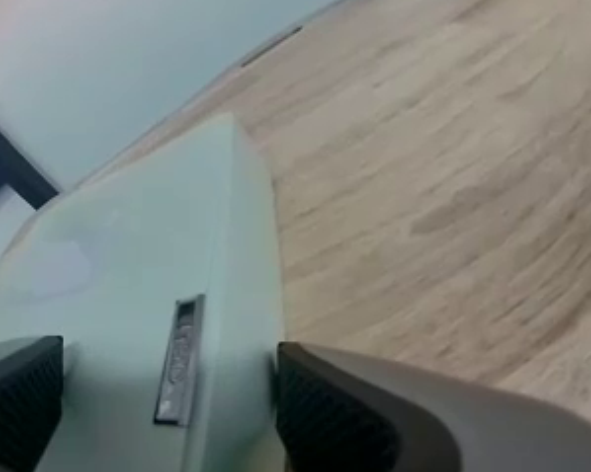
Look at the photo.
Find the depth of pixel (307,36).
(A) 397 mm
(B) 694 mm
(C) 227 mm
A
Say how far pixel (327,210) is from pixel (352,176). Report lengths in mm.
27 mm.
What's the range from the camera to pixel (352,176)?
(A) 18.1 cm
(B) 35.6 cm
A
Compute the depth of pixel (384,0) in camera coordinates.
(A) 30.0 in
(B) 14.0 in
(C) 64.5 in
B
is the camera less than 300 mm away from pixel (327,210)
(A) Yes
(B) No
A
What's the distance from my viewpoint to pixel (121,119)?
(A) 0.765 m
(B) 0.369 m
A
